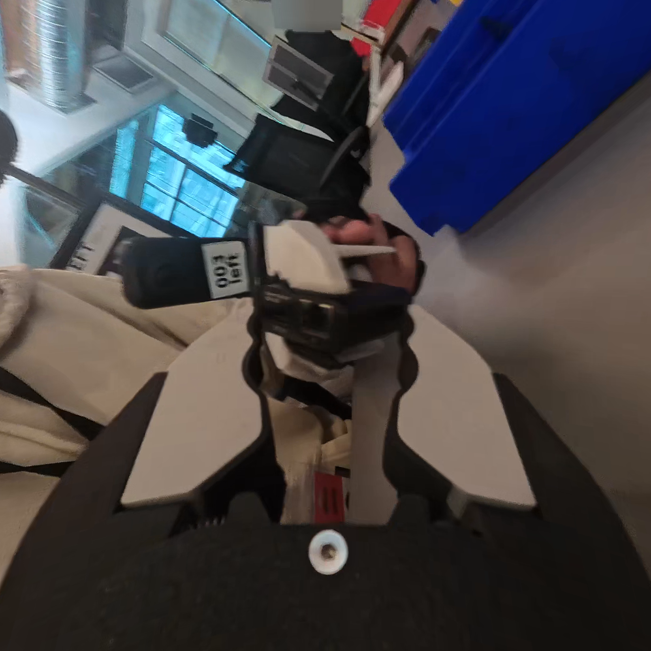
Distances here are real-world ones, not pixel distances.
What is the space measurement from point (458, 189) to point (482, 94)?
2.88 inches

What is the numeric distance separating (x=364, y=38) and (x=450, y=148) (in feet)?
2.905

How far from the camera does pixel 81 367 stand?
33.1cm

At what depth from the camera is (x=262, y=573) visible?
0.046 meters

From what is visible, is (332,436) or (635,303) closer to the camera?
(635,303)

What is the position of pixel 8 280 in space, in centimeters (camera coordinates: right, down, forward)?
(-31.9, -4.5, 33.0)

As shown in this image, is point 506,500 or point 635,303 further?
point 635,303

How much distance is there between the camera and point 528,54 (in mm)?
221

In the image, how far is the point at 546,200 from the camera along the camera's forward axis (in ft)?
0.845

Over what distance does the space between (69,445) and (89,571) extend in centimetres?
30.6

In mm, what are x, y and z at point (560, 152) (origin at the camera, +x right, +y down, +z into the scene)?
(201, -146, 269)

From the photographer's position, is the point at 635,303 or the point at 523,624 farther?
the point at 635,303

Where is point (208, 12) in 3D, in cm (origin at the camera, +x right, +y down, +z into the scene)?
(-143.4, -385.8, 405.4)

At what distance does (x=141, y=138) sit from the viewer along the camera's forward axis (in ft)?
13.956

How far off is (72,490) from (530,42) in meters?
0.330

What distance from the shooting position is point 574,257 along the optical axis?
0.214 m

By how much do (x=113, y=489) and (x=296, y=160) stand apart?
4.766 ft

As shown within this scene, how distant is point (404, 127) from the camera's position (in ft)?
1.419

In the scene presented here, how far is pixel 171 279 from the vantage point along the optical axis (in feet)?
0.698

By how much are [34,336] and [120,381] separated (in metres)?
0.090

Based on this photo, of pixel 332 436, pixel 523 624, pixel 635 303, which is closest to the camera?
pixel 523 624

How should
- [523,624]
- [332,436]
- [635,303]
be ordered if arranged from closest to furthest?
[523,624], [635,303], [332,436]

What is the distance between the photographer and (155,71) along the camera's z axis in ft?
13.887
